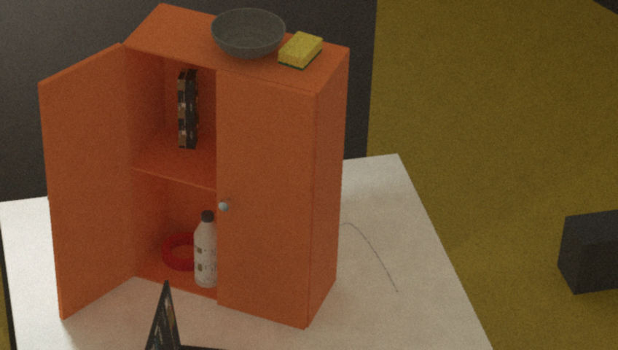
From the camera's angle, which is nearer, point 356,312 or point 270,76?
point 270,76

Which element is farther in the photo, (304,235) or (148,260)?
(148,260)

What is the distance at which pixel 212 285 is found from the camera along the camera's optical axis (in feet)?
11.296

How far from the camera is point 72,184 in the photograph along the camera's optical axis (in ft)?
10.383

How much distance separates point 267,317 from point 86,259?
423 millimetres

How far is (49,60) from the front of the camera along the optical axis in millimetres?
3808

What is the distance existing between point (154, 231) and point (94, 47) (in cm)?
57.6

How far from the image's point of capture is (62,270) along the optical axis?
10.716 feet

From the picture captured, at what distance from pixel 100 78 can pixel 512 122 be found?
2.602 m

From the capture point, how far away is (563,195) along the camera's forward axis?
5.088 metres

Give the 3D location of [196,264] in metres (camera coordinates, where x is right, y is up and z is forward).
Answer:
(-0.255, -0.203, 3.419)

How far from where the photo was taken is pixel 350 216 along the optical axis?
144.77 inches

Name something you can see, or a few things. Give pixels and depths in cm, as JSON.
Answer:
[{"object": "bottle", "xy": [205, 251], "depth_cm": 337.8}, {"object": "box", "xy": [188, 108], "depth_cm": 327.0}]

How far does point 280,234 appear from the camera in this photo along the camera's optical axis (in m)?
3.208

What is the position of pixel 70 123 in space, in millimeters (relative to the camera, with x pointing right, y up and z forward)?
(-487, 105, 3076)

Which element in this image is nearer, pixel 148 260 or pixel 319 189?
pixel 319 189

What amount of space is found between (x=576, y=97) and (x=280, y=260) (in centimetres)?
257.3

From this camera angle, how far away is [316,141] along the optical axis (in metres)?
3.046
